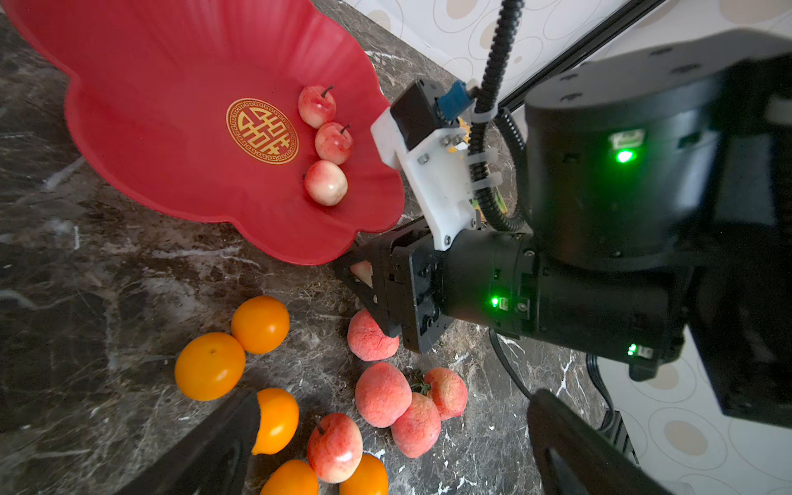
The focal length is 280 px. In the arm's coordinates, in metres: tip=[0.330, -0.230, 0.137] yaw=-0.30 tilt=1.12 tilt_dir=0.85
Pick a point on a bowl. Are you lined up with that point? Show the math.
Bowl: at (163, 141)
Spot straight below the gripper: (283, 405)
Offset right in the image ≈ -0.101 m
Offset up in the image ≈ 0.139 m
Image right, in the arm's axes = (cos(yaw), sin(yaw)) = (cos(-0.30), sin(-0.30)) = (0.955, -0.296)
Image up, in the arm's axes = (-sin(yaw), cos(yaw)) = (0.296, 0.955)
Move = offset right × image right + offset up × image up = -0.101 × (0.955, -0.296) + 0.139 × (0.296, 0.955) = (-0.055, 0.163) m
New position = tip + move = (0.330, -0.230) + (-0.055, 0.163) = (0.275, -0.067) m
Distance to move = √((-0.055)² + 0.163²) = 0.172 m
Lined up (within 0.02 m)? 0.172 ≥ 0.02, so no
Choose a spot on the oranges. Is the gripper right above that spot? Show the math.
Oranges: at (209, 366)
Spot straight below the gripper: (283, 405)
Offset right in the image ≈ -0.043 m
Offset up in the image ≈ 0.016 m
Image right, in the arm's axes = (cos(yaw), sin(yaw)) = (cos(-0.30), sin(-0.30)) = (0.955, -0.296)
Image up, in the arm's axes = (-sin(yaw), cos(yaw)) = (0.296, 0.955)
Move = offset right × image right + offset up × image up = -0.043 × (0.955, -0.296) + 0.016 × (0.296, 0.955) = (-0.036, 0.028) m
New position = tip + move = (0.330, -0.230) + (-0.036, 0.028) = (0.294, -0.202) m
Distance to move = √((-0.036)² + 0.028²) = 0.046 m
Lined up (within 0.02 m)? 0.046 ≥ 0.02, so no
